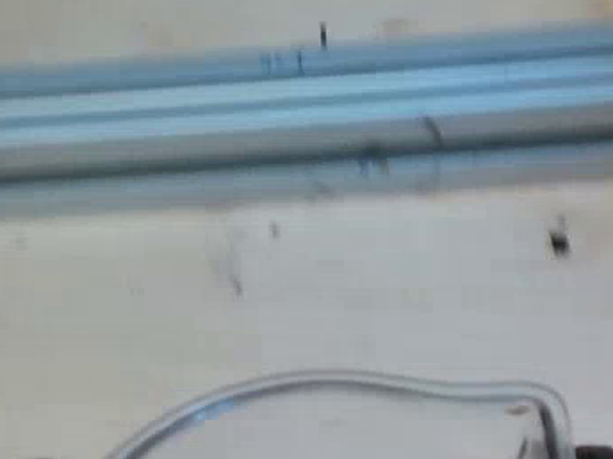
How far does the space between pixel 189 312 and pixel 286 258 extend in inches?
1.12

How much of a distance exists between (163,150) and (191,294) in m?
0.04

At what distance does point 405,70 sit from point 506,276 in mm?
59

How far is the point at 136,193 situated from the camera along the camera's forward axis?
11.05 inches

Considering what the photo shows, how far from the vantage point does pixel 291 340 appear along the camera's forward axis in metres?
0.25

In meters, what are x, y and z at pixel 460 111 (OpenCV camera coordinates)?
(0.037, -0.029, 0.266)

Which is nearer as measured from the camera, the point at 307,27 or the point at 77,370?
the point at 77,370

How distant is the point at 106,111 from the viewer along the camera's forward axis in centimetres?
27.3

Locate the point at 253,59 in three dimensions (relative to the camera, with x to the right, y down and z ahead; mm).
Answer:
(-13, -43, 279)

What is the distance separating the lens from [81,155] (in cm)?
27.2

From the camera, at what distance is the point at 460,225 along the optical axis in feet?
0.91

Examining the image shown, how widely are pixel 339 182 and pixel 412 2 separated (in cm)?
8.9

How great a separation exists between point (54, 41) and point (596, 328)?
187mm

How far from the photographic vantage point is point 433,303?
0.849 ft

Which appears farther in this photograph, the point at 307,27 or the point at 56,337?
the point at 307,27

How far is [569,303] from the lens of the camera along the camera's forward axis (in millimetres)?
257

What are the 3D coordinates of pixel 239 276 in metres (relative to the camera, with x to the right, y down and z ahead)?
(-0.017, 0.012, 0.268)

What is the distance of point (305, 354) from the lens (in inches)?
9.84

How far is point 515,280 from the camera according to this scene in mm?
263
